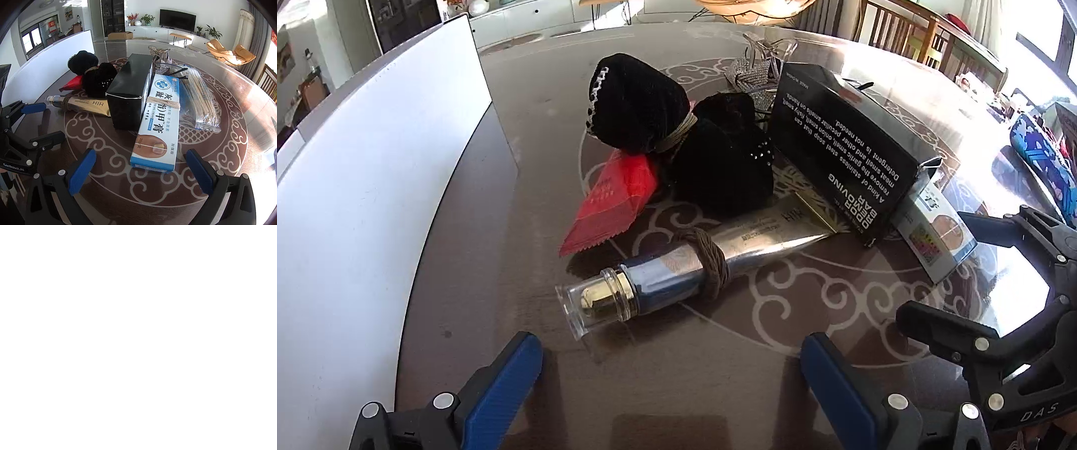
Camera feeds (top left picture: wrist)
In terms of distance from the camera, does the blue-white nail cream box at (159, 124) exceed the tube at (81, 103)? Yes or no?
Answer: No.
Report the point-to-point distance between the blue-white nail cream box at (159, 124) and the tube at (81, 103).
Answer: 4.5in.
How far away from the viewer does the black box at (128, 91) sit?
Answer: 3.5in.
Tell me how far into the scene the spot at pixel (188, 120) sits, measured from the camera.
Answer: 5.4in.
